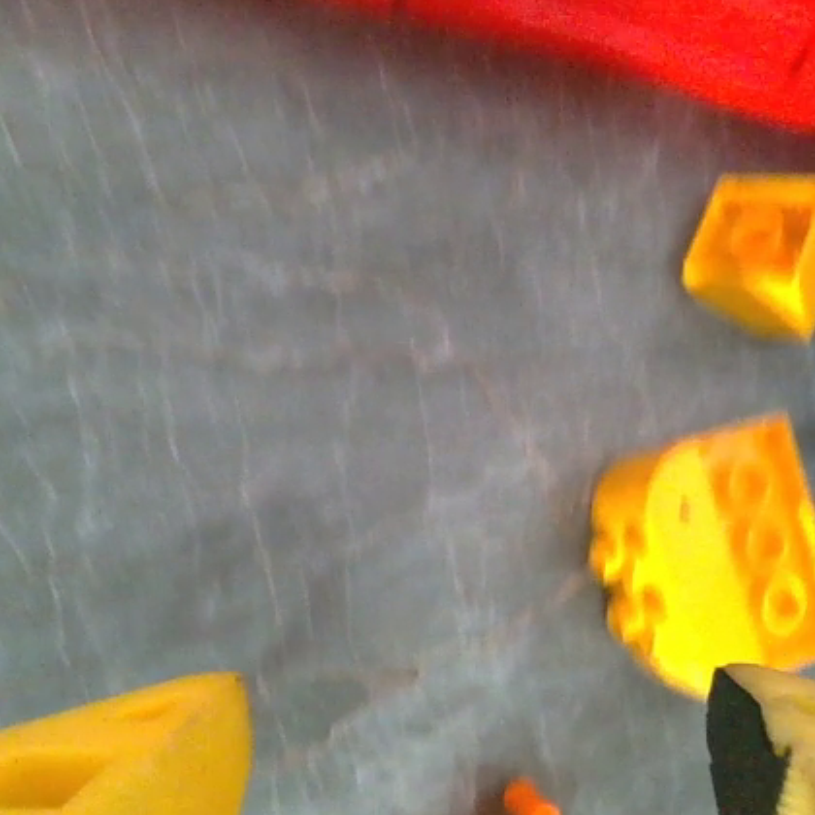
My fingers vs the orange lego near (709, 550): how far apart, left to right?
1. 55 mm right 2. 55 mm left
1.

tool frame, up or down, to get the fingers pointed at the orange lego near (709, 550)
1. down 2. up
1.

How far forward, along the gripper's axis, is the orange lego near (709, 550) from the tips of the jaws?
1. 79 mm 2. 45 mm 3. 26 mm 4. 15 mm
1.

